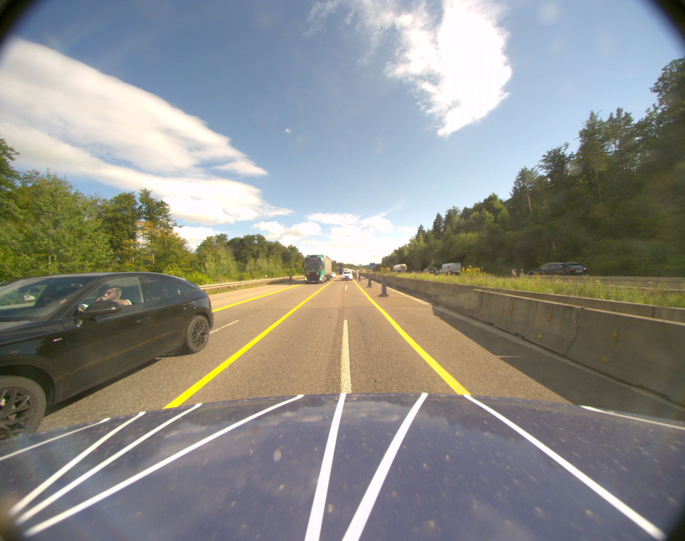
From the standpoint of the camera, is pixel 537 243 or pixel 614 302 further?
pixel 537 243

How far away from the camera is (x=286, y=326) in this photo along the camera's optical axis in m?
7.57

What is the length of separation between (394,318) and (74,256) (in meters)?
26.0

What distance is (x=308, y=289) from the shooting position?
2251cm

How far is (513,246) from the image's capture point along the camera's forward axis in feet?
130

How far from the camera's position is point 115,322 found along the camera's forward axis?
2.92 m

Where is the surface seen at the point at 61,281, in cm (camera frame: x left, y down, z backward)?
(2204, 62, -1877)

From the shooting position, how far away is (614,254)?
26.9 m

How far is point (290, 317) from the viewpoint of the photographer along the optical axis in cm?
889

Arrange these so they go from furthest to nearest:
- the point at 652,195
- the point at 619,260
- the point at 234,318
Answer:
the point at 652,195 → the point at 619,260 → the point at 234,318

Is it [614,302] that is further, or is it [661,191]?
[661,191]

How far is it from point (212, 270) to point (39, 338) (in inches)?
2163

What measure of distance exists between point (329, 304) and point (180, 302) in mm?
8053

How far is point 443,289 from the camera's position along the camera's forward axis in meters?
12.1

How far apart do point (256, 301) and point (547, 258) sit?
124ft

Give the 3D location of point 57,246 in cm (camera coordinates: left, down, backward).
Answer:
(2327, -214, -1956)

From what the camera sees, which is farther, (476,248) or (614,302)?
(476,248)

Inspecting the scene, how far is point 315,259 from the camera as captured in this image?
30874mm

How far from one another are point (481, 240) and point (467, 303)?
157 feet

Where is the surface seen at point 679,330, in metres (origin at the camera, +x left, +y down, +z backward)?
(-4.90, 0.84, -3.52)

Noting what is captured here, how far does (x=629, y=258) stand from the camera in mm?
22852

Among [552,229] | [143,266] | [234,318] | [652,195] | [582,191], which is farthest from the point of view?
[582,191]

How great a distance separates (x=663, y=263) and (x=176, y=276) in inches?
1980
